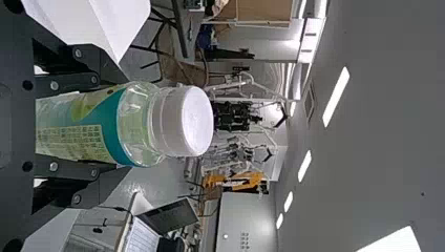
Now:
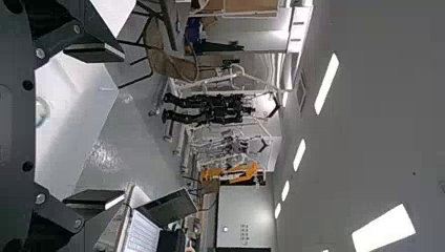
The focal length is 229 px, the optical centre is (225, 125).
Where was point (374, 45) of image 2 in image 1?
[386, 61]
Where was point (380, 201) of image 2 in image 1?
[386, 220]
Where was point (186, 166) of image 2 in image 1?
[190, 171]
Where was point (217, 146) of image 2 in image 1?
[222, 153]
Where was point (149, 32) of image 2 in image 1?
[161, 37]
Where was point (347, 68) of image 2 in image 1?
[358, 82]
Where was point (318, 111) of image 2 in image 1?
[326, 124]
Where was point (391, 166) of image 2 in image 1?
[400, 185]
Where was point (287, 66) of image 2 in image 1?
[296, 76]
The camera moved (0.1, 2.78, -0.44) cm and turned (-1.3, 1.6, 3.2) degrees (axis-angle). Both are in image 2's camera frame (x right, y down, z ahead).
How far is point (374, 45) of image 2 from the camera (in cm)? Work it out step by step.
Same point in image 1: (386, 61)
Lens distortion: small
With the camera's turn undone = (386, 61) rotated by (1.3, -1.6, -3.2) degrees = (374, 48)
Parallax in y = 48 − 45 = 3 px, too small to triangulate
Depth ≈ 264.7 cm
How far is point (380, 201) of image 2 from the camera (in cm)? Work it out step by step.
Same point in image 1: (386, 220)
Lens distortion: small
With the camera's turn undone = (386, 220) rotated by (1.3, -1.6, -3.2) degrees = (380, 204)
Parallax in y = 204 − 201 = 3 px, too small to triangulate
Depth ≈ 248.8 cm
